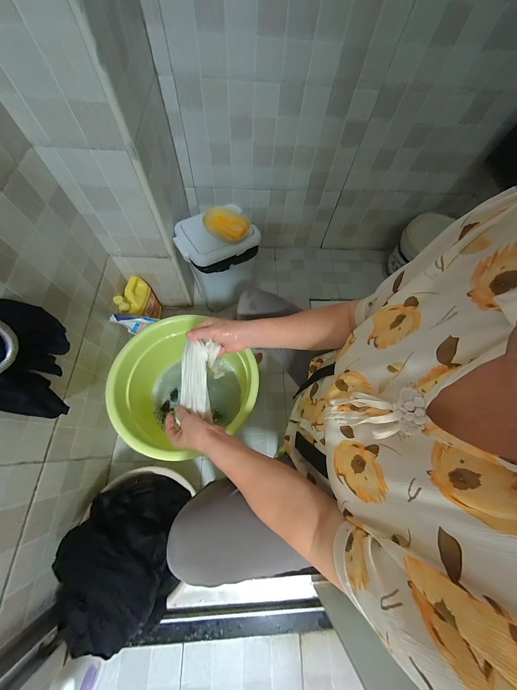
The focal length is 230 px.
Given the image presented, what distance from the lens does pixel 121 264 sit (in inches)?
31.32

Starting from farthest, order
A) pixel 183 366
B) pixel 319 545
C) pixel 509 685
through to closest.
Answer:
pixel 183 366 → pixel 319 545 → pixel 509 685

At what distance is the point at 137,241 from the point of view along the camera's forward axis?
0.703 m

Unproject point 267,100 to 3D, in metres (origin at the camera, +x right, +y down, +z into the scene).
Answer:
(0.031, -0.824, 0.773)

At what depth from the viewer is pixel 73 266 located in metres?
0.609

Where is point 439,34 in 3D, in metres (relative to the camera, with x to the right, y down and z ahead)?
(0.433, -0.742, 0.548)

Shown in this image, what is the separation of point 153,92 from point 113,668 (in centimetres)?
157.1

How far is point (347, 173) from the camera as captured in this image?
940 mm

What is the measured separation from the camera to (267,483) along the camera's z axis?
1.103 ft

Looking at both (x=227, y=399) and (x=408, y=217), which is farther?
(x=408, y=217)

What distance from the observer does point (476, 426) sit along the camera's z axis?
195mm

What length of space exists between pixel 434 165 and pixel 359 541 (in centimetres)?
125.6

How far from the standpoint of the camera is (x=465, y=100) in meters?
0.719

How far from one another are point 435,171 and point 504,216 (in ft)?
3.436

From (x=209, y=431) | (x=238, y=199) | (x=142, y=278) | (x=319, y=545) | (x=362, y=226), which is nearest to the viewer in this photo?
(x=319, y=545)

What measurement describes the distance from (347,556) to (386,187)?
1.253 meters

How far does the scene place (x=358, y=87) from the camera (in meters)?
0.694

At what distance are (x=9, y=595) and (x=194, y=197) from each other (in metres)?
1.258

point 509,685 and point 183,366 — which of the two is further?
point 183,366

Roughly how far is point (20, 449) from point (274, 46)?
54.39 inches

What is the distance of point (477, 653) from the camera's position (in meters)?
0.132

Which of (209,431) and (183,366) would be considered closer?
(209,431)

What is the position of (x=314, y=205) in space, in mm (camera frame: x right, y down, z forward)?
(263, -657, 1079)
